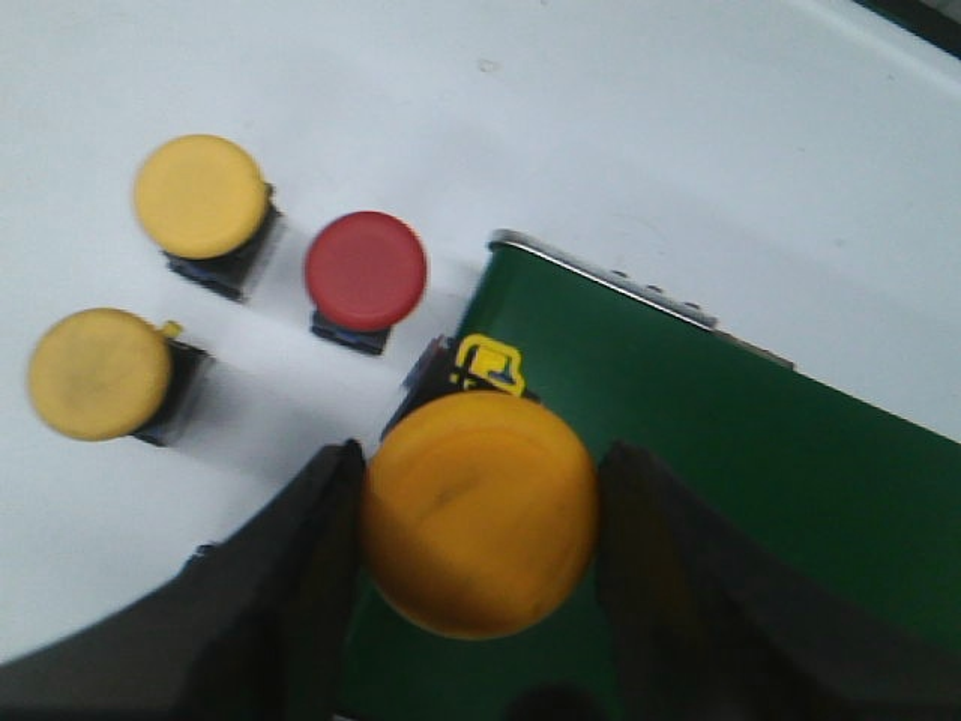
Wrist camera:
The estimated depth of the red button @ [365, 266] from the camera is 22.9 centimetres.
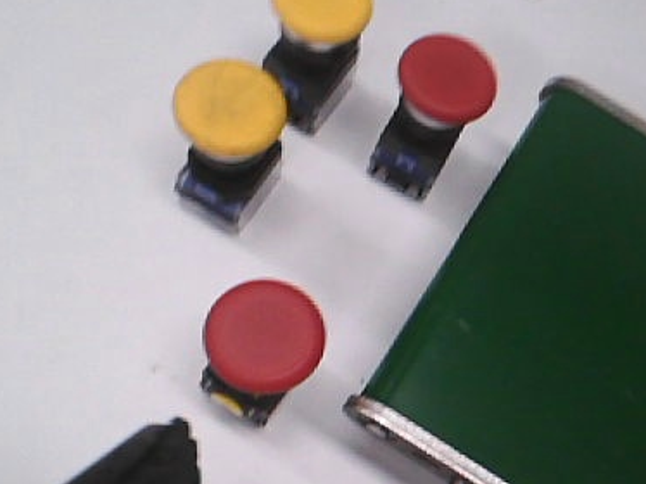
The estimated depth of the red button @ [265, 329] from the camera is 27.0 centimetres.
